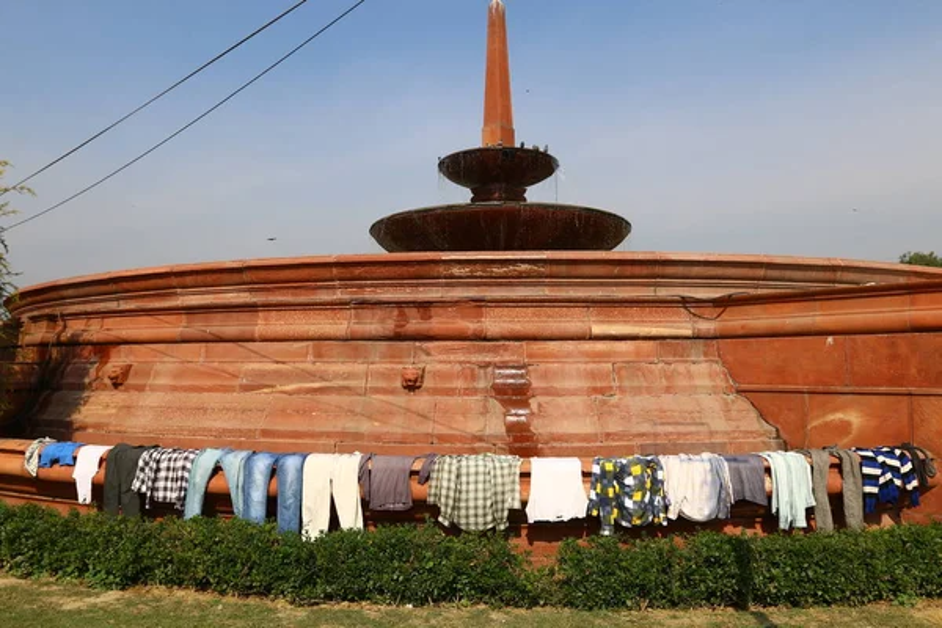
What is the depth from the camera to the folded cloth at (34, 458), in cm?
594.1
